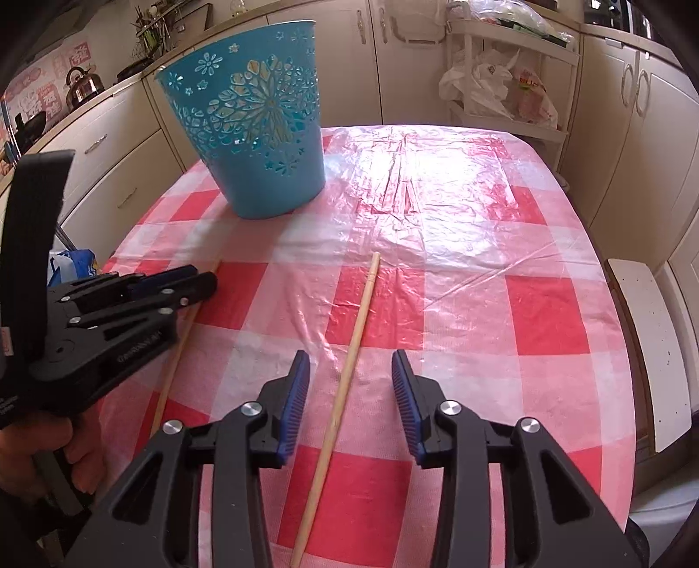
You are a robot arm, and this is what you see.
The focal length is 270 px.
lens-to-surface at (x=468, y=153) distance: 9.8 inches.
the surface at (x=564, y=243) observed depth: 6.4 inches.
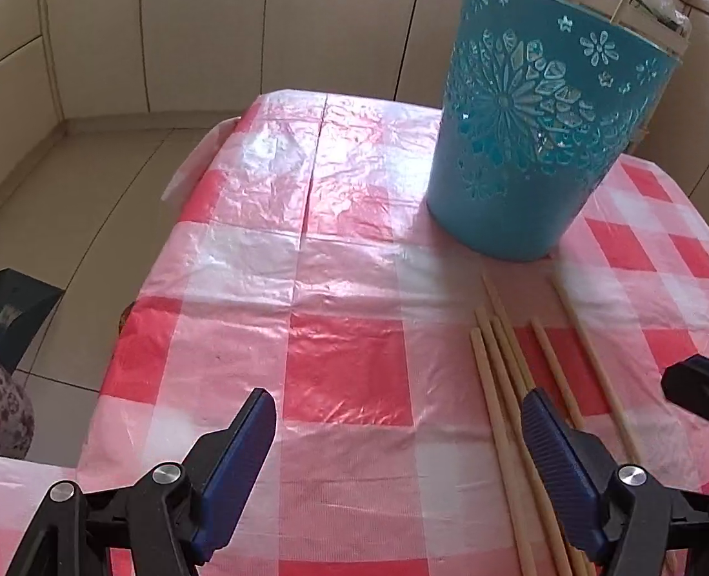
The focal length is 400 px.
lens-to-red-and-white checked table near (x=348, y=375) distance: 6.8 inches.
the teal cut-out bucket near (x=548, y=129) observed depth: 6.3 inches.
